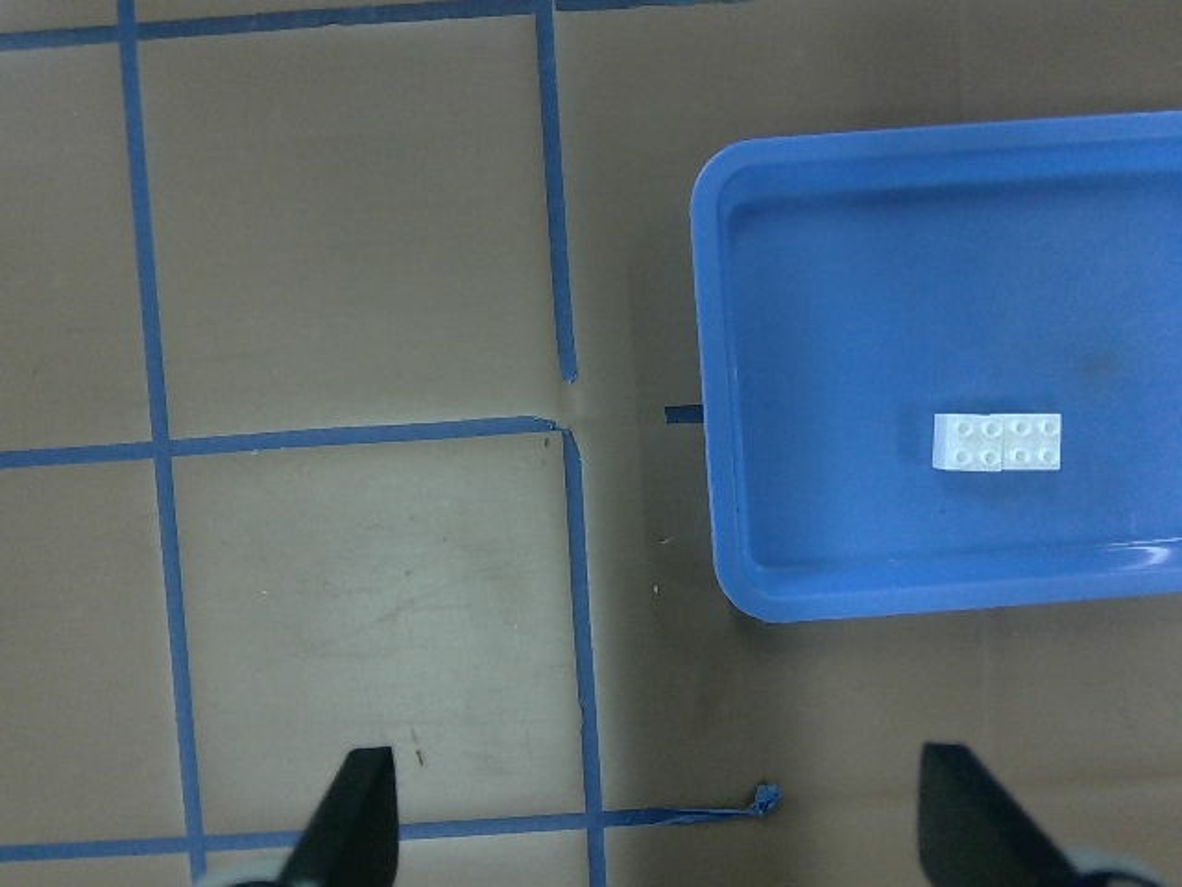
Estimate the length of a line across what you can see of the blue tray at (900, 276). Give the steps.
Real span ~ 26.3 cm
Opposite edges: (934, 127), (965, 607)
Apparent span = sqrt((965 - 934)**2 + (607 - 127)**2) = 481 px
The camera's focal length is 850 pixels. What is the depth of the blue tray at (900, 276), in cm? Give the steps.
Depth = focal length * real span / apparent span = 850 * 26.3 / 481 = 46.5 cm
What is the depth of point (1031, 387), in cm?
50.0
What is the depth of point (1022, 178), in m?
0.492
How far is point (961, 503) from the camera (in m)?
0.503
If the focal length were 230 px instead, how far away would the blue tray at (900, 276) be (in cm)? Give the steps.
Depth = focal length * real span / apparent span = 230 * 26.3 / 481 = 12.6 cm
